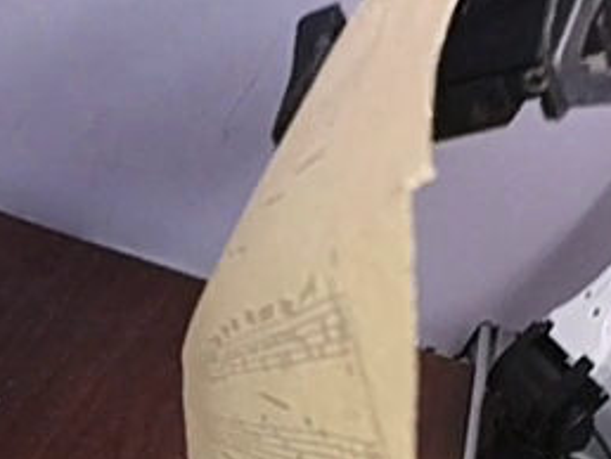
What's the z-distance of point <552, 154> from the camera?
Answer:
73.6 cm.
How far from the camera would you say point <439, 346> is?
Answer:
87.2 cm.
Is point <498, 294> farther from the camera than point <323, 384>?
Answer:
Yes.
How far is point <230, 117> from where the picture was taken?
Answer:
80.3 cm.
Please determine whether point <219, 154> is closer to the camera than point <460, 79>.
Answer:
No.
